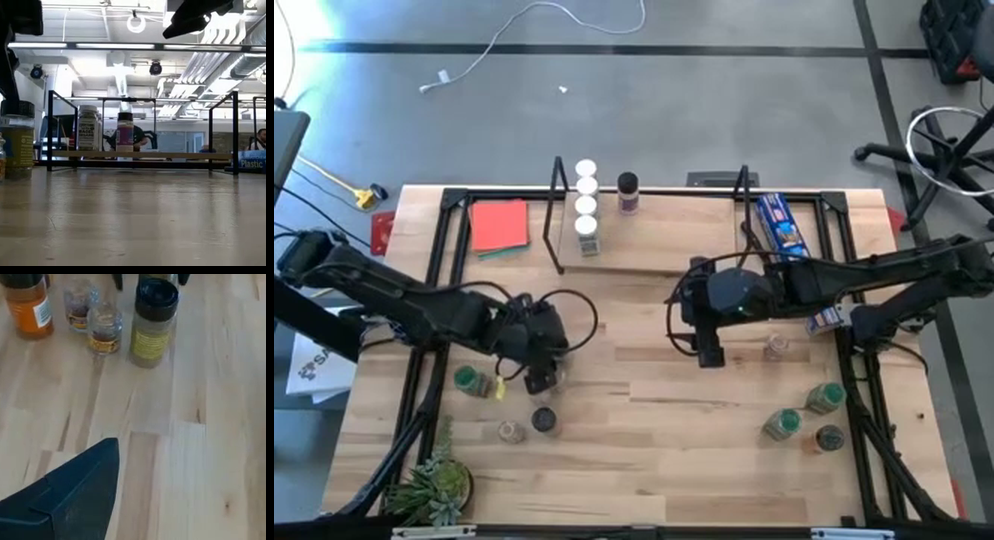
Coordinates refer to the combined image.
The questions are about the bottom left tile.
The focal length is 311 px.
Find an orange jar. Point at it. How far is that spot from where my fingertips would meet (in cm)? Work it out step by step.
Where the fingertips would meet: pixel (197, 451), depth ≈ 10.9 cm
Orange jar: pixel (23, 289), depth ≈ 31.1 cm
Ahead = object depth − fingertip depth = 31.1 − 10.9 = 20.2 cm
Right of the fingertips ≈ -15.7 cm
Down from the fingertips ≈ -12.9 cm
Total distance = √(ahead² + right² + down²) = √(20.2² + (-15.7)² + (-12.9)²) = 28.7 cm
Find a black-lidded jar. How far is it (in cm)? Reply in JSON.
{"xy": [153, 320], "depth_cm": 31.7}
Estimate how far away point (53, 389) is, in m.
0.353
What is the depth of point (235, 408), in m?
0.385
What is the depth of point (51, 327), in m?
0.381
